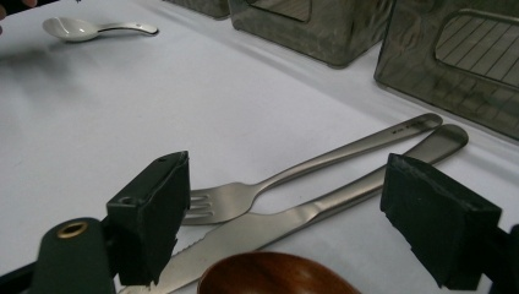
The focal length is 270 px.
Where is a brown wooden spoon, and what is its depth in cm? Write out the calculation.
Position in the image: (276, 277)
Endpoints: (205, 273), (334, 273)
Apparent size = 334 - 205 = 129 px
Actual size ≈ 5.4 cm
Distance from the camera = focal length · actual size / apparent size = 270 · 5.4 / 129 = 11.3 cm
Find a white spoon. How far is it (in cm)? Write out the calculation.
Position in the image: (78, 27)
Endpoints: (44, 30), (157, 30)
Apparent size = 157 - 44 = 113 px
Actual size ≈ 13.5 cm
Distance from the camera = focal length · actual size / apparent size = 270 · 13.5 / 113 = 32.3 cm
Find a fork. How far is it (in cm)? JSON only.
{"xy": [291, 175], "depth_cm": 15.6}
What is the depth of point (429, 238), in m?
0.074
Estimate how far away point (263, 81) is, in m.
0.226
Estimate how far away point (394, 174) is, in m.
0.089
